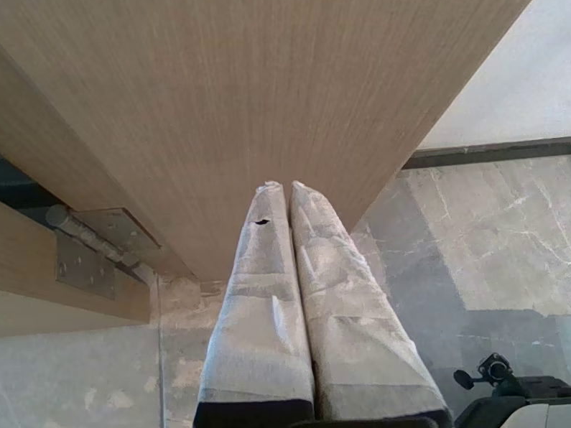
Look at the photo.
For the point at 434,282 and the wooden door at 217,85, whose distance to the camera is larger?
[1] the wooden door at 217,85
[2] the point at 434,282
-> [2]
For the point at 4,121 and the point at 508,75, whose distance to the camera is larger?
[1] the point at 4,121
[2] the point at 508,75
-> [2]
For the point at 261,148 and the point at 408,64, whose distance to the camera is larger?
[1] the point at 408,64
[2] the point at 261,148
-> [2]
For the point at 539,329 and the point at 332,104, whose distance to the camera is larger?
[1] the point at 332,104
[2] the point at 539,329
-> [2]
